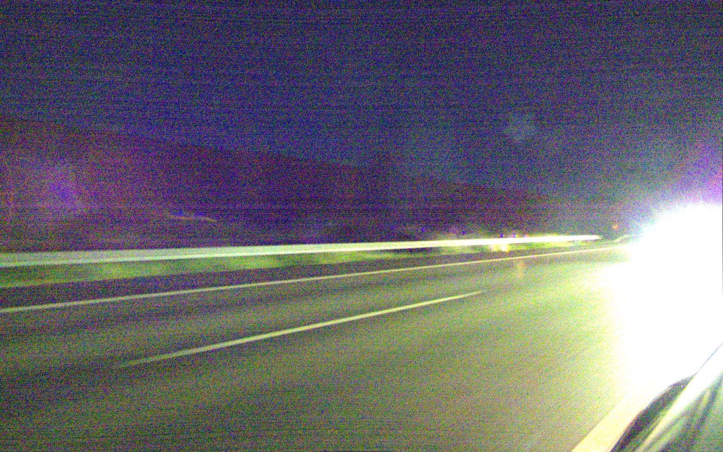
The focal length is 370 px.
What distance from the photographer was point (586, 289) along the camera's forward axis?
8.63 metres

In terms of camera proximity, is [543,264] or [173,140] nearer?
[543,264]

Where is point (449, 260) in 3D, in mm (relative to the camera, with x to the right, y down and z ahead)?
(3795, 1549, 15361)

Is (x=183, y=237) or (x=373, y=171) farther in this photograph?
(x=373, y=171)

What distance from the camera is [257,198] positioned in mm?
18575

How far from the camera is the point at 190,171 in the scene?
16.5 m

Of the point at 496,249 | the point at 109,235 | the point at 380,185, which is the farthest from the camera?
the point at 496,249

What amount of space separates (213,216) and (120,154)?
13.9 feet

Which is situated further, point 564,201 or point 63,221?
point 564,201

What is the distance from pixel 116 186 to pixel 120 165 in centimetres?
81

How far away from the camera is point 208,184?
17033mm

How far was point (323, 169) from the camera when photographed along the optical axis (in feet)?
69.3

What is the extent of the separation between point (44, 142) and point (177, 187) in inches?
181

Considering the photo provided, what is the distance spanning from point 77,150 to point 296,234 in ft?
30.8

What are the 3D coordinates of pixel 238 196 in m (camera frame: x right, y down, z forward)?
(-5.66, -1.16, 18.00)

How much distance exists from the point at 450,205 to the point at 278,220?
50.2 ft

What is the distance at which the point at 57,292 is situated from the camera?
7709mm

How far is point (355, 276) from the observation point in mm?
10569

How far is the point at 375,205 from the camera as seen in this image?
20525 mm

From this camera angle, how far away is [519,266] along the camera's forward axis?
43.9 feet

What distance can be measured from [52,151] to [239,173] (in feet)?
23.0

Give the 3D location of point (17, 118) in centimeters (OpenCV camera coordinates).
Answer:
(-1166, -341, 1284)

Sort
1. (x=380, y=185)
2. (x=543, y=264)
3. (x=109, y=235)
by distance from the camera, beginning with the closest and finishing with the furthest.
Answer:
(x=109, y=235) → (x=543, y=264) → (x=380, y=185)
